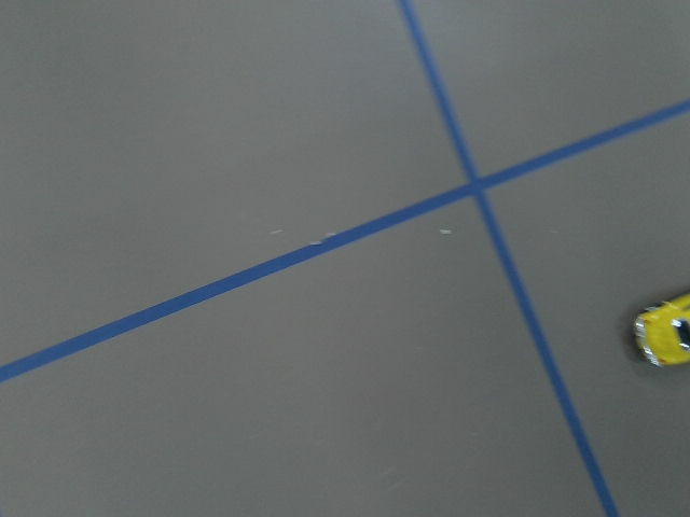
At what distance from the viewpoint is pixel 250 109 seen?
15.00 inches

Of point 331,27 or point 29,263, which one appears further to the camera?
point 331,27

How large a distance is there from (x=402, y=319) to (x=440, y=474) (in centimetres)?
12.0

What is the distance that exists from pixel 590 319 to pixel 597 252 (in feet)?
0.182

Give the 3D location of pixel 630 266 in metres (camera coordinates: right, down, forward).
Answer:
(0.236, 0.005, 0.414)

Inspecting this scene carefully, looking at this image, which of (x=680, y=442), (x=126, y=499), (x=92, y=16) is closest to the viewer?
(x=126, y=499)

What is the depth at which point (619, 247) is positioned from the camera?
41.4 centimetres

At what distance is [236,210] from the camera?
37.3 centimetres

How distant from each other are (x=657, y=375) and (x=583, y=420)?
0.075 metres

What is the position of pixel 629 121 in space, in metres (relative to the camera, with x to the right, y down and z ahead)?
(0.242, -0.119, 0.426)

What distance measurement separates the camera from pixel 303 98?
1.272ft

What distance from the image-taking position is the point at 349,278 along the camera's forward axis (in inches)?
14.97

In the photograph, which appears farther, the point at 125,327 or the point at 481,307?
the point at 481,307

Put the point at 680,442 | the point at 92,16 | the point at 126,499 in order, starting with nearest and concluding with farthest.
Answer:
the point at 126,499, the point at 92,16, the point at 680,442

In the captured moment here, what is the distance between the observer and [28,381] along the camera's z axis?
34.3 centimetres

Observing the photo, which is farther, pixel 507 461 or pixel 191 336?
pixel 507 461

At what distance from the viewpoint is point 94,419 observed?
0.346 metres

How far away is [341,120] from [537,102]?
166 mm

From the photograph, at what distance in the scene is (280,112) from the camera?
38.4cm

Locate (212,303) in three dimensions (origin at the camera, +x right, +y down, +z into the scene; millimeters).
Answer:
(-96, 31, 365)

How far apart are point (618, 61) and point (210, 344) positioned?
0.411 meters

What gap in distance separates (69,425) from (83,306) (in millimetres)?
82

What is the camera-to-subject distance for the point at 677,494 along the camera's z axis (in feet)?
1.316
